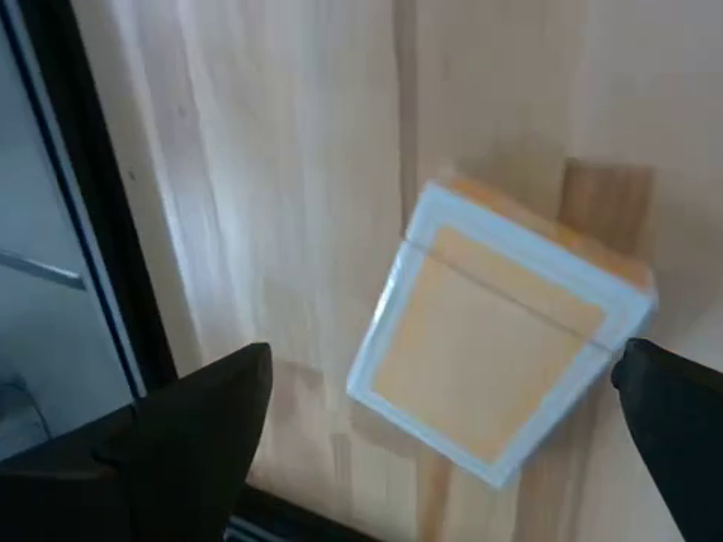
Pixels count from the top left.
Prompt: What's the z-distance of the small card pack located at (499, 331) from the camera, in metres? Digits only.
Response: 0.141

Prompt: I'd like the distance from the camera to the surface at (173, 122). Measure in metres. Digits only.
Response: 0.195

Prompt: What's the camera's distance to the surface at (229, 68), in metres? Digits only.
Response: 0.171

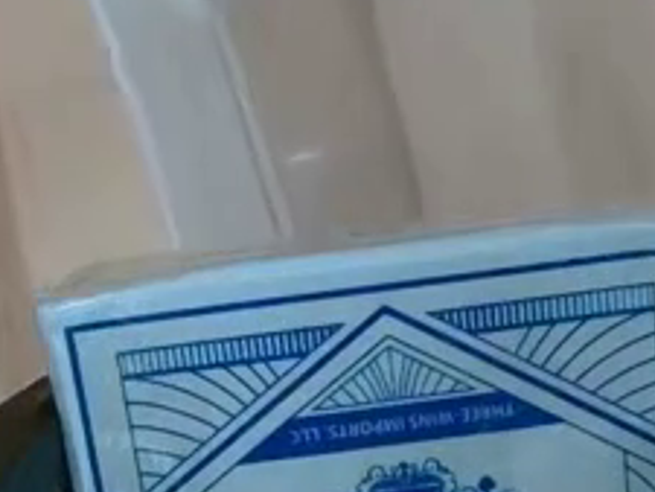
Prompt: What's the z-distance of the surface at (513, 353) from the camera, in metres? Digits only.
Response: 0.091

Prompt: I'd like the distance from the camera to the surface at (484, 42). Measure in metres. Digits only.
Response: 0.233

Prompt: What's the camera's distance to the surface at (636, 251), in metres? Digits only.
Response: 0.089

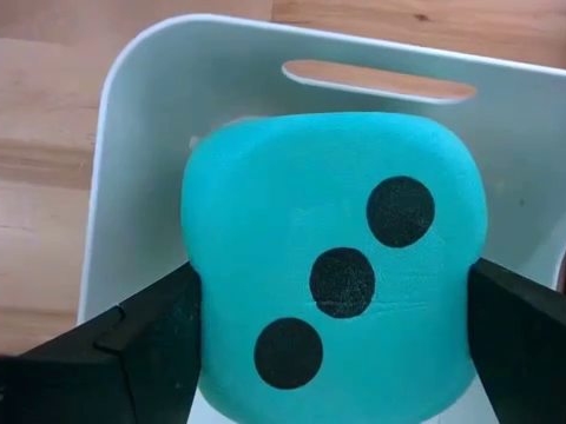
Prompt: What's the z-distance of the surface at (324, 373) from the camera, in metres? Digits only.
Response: 0.091

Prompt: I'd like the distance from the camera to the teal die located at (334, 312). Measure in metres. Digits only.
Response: 0.090

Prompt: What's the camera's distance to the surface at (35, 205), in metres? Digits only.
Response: 0.180

